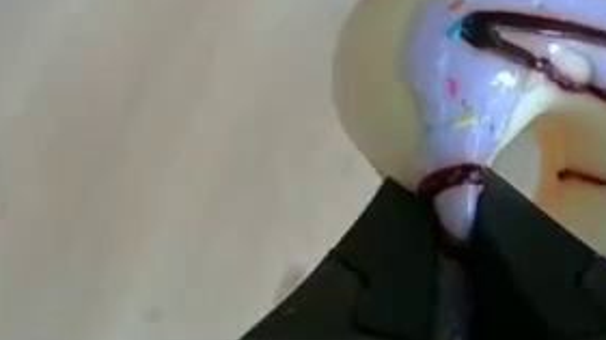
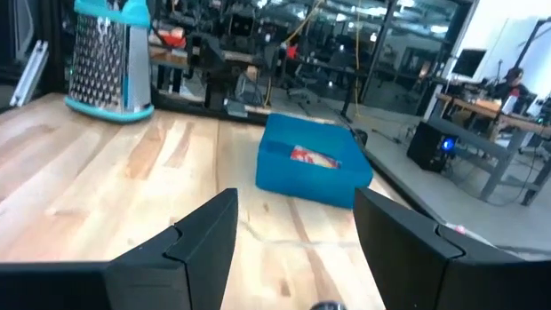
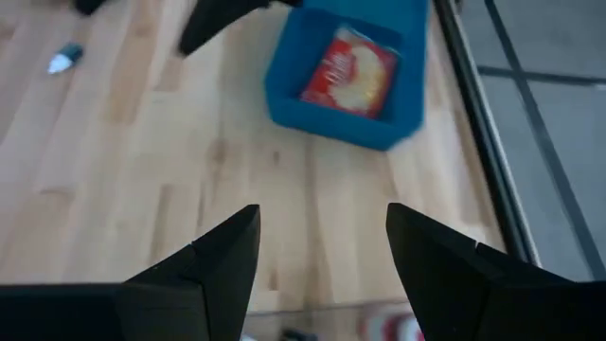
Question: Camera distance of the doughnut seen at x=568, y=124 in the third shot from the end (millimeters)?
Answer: 111

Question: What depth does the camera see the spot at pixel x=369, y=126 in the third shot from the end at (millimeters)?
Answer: 98

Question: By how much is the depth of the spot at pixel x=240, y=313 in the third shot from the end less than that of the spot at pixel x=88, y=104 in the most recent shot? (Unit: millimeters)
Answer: 156

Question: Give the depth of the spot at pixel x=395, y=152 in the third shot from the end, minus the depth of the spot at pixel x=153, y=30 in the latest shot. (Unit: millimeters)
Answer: -340

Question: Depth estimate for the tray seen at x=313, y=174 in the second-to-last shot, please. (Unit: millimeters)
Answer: 441

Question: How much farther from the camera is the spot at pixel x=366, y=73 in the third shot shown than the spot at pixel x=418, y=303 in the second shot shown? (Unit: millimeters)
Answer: 356

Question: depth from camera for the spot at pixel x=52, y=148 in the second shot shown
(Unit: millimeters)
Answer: 432

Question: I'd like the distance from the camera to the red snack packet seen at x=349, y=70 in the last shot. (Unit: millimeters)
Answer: 422

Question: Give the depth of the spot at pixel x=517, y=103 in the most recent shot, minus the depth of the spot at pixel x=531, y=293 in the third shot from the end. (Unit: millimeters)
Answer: 1581

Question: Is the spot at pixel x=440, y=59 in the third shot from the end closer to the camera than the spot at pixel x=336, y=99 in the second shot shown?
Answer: Yes.

